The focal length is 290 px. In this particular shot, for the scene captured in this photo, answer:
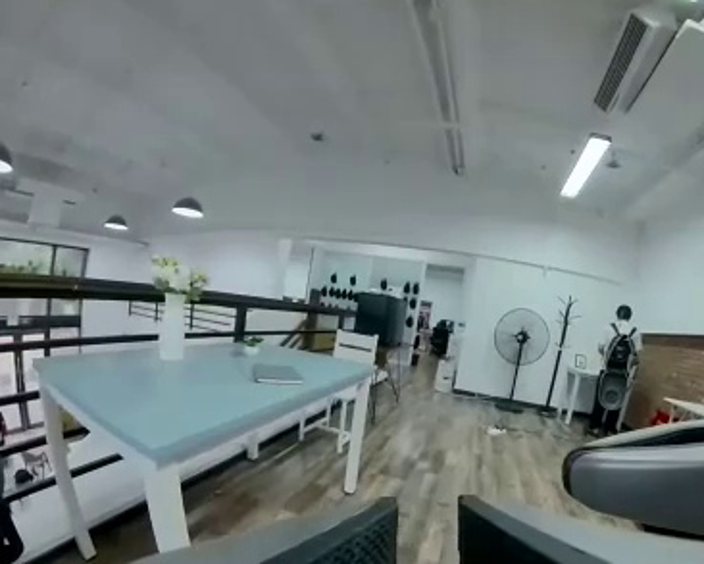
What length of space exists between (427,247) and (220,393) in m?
4.081

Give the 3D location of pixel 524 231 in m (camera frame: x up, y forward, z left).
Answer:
(0.854, 3.895, -2.482)

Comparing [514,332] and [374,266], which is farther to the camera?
[374,266]

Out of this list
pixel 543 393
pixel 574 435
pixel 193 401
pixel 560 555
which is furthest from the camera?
pixel 543 393

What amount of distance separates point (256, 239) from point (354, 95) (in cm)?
318.5

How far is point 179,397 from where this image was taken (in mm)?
669

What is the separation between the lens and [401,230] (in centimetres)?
466.1

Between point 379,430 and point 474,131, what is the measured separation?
11.935 feet

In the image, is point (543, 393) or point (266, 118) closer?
point (543, 393)

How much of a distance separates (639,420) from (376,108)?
521.9 centimetres

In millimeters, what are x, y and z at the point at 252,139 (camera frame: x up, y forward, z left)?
(2387, 4945, 1692)

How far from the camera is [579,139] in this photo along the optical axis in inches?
105.99

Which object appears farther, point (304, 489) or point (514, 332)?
point (514, 332)

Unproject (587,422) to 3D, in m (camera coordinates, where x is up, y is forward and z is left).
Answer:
(-1.776, 2.728, -3.105)

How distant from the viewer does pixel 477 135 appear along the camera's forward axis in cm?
347.6

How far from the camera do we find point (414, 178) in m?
4.704

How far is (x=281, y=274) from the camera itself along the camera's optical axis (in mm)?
5440

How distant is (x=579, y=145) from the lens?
2776 millimetres

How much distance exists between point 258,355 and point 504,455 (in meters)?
2.109

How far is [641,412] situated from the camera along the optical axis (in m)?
2.201

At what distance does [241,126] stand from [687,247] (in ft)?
20.656

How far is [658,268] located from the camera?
2608mm

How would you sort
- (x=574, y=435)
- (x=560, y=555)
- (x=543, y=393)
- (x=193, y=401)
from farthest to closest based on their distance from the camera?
(x=543, y=393) → (x=574, y=435) → (x=193, y=401) → (x=560, y=555)
